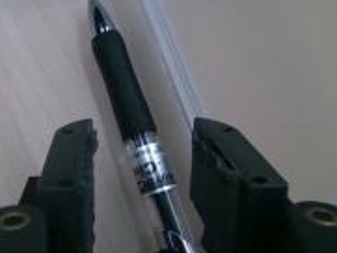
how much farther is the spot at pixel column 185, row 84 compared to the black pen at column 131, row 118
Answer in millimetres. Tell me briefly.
Something like 41 millimeters.
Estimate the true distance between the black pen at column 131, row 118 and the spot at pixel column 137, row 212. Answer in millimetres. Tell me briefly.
Close to 37 millimeters.
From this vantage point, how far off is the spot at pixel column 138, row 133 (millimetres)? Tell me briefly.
Its depth is about 111 millimeters.
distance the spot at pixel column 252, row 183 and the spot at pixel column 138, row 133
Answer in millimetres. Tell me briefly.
My estimate is 44 millimeters.
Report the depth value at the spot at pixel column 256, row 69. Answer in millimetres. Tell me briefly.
I'd estimate 165 millimeters.
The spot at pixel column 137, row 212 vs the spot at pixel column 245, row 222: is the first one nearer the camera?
no
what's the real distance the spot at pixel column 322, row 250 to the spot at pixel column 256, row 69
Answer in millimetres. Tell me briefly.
The distance is about 109 millimeters.
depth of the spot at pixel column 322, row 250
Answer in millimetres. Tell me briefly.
Roughly 64 millimeters.
